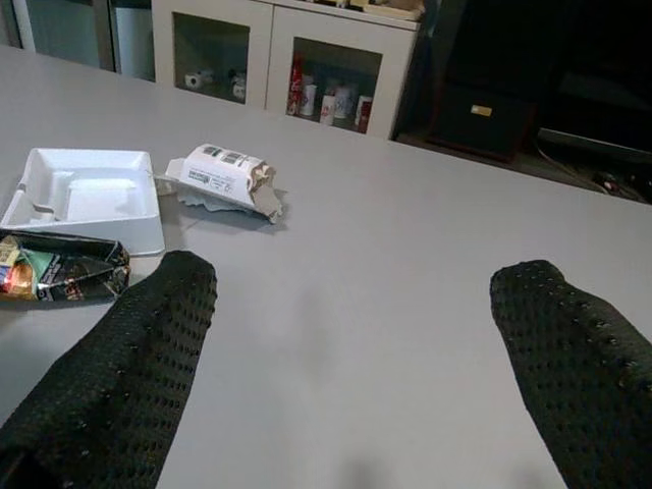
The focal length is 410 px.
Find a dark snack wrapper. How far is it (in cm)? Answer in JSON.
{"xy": [44, 265], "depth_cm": 25.4}
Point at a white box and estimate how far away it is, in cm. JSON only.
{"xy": [85, 193], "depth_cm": 38.3}
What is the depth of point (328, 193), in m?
0.471
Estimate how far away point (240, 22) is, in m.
1.036
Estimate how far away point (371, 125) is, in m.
1.067
